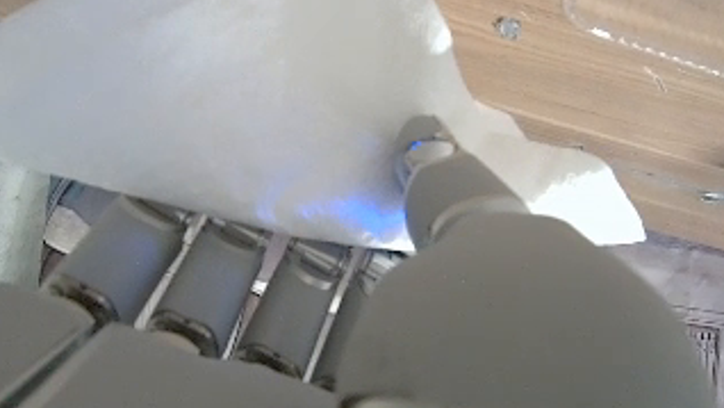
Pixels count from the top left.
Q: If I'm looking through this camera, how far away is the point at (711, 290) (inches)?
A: 32.9 inches
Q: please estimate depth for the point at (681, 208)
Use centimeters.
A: 66.6 centimeters
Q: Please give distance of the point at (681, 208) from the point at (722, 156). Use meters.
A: 0.237 meters
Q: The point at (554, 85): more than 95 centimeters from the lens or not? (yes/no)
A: no
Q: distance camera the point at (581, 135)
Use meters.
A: 0.491 meters
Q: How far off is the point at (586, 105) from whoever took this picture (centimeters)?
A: 41.9 centimeters
